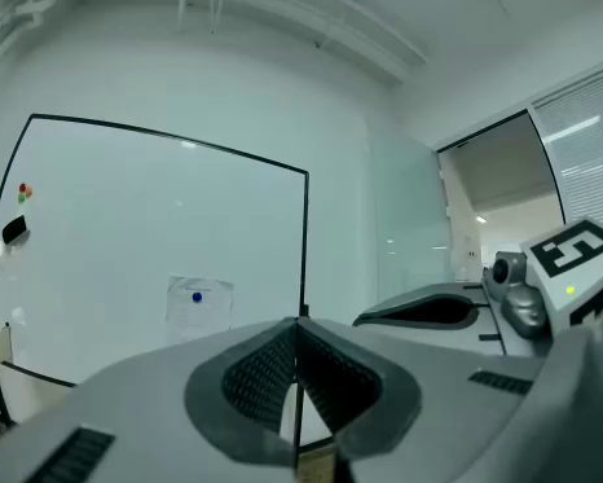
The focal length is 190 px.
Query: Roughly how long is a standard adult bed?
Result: About two metres.
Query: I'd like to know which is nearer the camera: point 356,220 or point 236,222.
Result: Point 236,222
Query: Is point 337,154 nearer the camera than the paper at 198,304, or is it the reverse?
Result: The paper at 198,304
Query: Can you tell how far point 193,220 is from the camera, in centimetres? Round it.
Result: 55 centimetres
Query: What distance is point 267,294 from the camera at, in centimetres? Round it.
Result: 66 centimetres
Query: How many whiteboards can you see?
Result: One whiteboard.
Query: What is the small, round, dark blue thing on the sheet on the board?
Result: It looks like a magnet holding the sheet up.
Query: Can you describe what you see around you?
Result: I'm in a room with pale walls, facing a big whiteboard with a dark frame that has a few small items stuck to it. Grey gripper parts fill the bottom of my view. To the right there is an opening with a bright area beyond it, and window blinds next to it.
